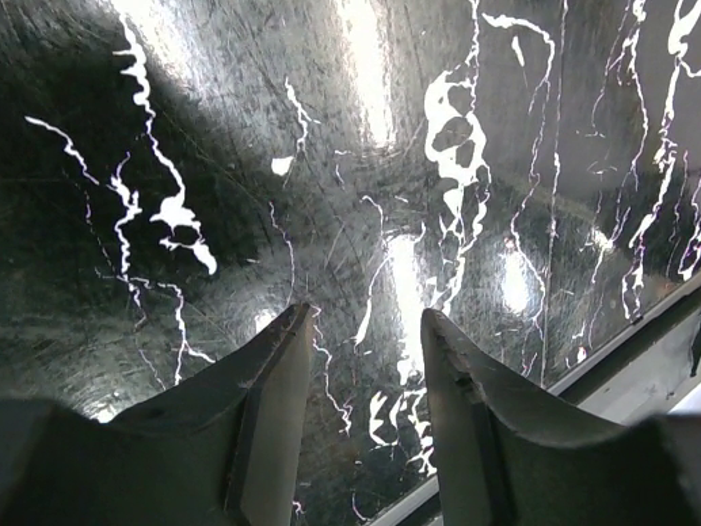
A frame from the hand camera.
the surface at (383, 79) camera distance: 6.0 inches
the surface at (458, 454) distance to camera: 3.5 inches
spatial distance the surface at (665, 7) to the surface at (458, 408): 8.0 inches
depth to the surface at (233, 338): 6.6 inches
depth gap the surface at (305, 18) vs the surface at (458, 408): 1.7 inches
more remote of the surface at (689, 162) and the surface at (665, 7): The surface at (689, 162)
